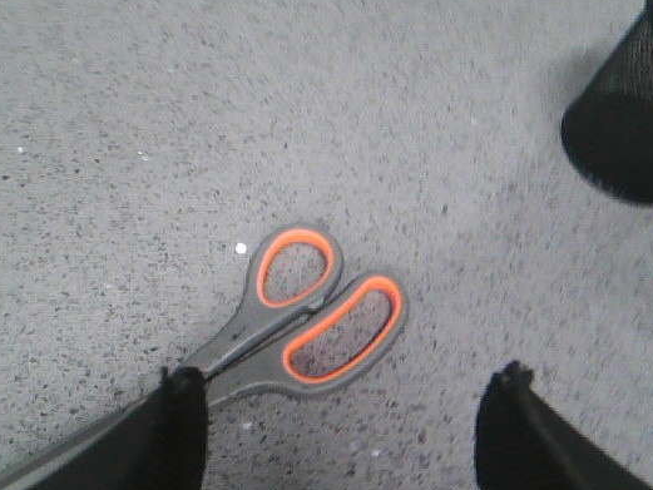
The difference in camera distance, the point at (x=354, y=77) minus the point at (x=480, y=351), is 63 mm.
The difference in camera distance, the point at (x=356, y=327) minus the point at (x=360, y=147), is -44 mm.
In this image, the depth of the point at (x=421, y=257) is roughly 304 mm.
